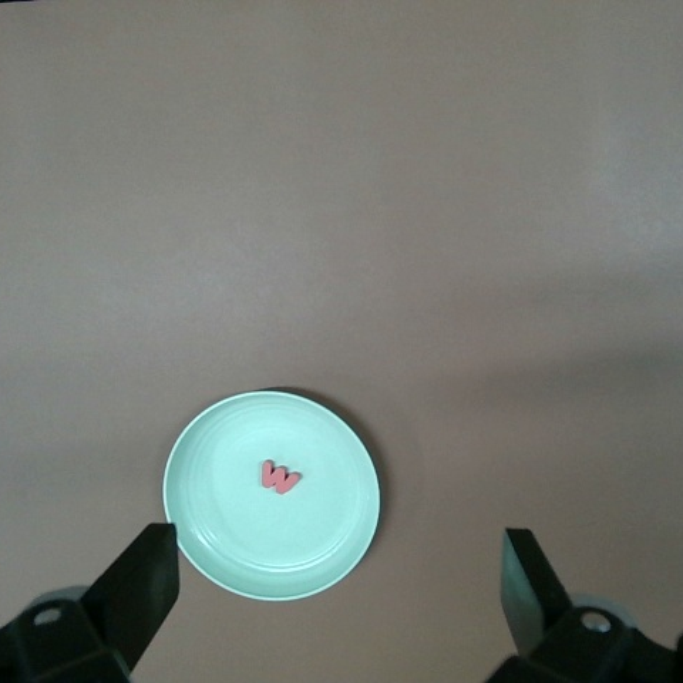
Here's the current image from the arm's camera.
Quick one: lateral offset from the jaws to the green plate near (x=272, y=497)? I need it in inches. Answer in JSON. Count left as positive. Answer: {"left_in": 3.5}
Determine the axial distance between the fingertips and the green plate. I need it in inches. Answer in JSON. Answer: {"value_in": 13.8}
